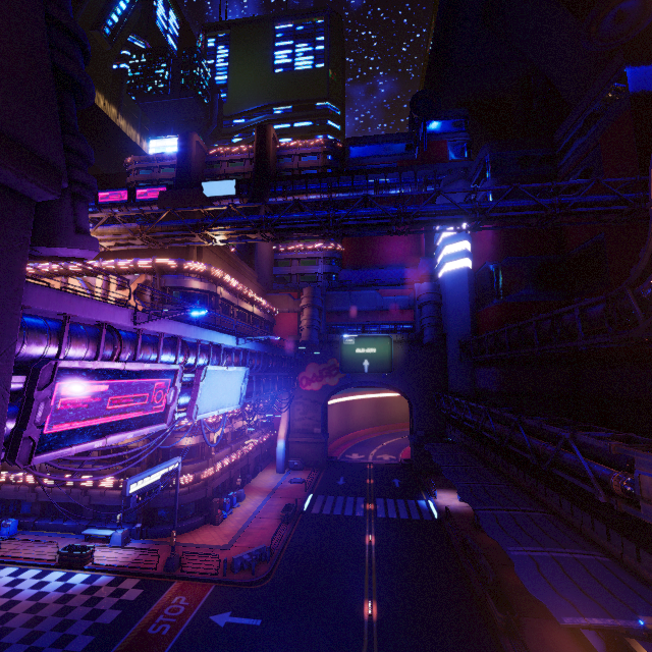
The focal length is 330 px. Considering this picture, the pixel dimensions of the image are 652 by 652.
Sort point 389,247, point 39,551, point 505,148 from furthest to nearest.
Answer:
point 389,247 → point 505,148 → point 39,551

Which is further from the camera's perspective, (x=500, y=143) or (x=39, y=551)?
(x=500, y=143)

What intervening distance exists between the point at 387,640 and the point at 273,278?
173 ft

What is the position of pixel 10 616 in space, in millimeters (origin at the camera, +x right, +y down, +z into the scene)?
(-17424, 16073, 18016)

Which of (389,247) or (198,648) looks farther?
(389,247)

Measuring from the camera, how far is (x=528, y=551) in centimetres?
1389

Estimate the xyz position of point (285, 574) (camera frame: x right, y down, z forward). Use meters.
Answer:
(-2.70, 16.65, 21.88)

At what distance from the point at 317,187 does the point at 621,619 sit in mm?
58250

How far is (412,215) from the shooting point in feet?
74.0

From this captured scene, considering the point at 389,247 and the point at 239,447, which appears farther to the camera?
the point at 389,247

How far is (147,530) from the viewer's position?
2617 centimetres

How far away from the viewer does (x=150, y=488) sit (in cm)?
1970

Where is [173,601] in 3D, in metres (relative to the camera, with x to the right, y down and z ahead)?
(-8.99, 16.26, 19.23)

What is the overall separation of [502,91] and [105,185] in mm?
88829

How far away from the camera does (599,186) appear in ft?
101

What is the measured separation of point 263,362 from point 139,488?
14350 mm

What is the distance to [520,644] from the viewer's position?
16016 millimetres

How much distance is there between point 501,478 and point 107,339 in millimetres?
25978

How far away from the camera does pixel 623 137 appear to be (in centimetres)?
2789

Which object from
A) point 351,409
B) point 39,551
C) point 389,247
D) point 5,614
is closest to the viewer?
point 5,614

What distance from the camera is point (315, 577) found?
21.5 m

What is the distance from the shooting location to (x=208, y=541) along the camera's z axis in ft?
84.2

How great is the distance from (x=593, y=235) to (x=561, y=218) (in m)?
13.7
